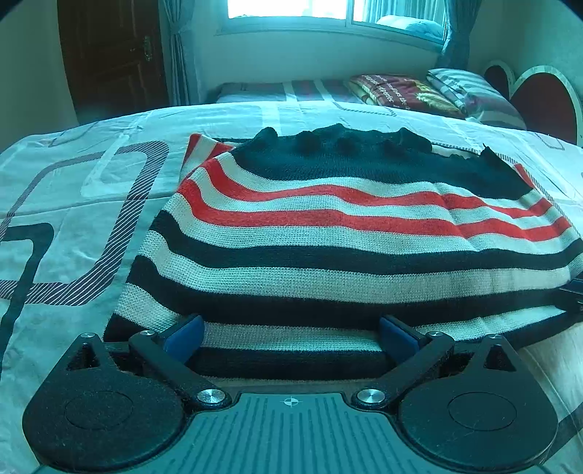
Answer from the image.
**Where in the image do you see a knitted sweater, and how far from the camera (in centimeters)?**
(328, 233), 15.9 centimeters

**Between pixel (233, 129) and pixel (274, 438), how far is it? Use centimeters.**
approx. 33.4 centimeters

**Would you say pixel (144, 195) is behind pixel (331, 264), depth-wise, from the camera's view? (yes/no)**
yes

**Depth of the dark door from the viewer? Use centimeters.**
approx. 116.3 centimeters

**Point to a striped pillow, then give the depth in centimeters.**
(470, 91), 106.3 centimeters

